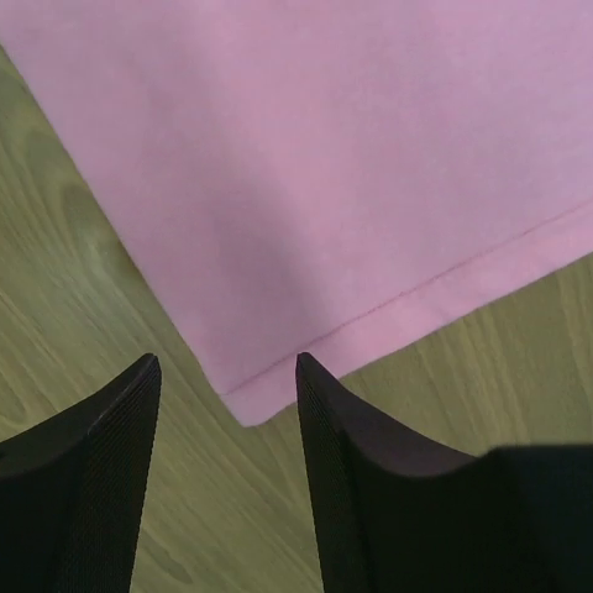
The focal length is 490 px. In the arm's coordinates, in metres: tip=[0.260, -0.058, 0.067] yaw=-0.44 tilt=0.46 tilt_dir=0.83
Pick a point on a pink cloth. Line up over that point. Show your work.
Pink cloth: pixel (324, 176)
Going straight down, the gripper lands at: (211, 295)
Gap right in the image ≈ 0.043 m
Gap up in the image ≈ 0.045 m
Image right, in the arm's axes = (cos(yaw), sin(yaw)) = (cos(-0.44), sin(-0.44)) = (0.905, -0.426)
Image up, in the arm's axes = (-sin(yaw), cos(yaw)) = (0.426, 0.905)
Move = gap right × image right + gap up × image up = 0.043 × (0.905, -0.426) + 0.045 × (0.426, 0.905) = (0.058, 0.022) m
Goal = tip + move = (0.260, -0.058) + (0.058, 0.022) = (0.318, -0.036) m
Distance to move = √(0.058² + 0.022²) = 0.062 m
Lined up already (within 0.02 m)? 0.062 ≥ 0.02, so no
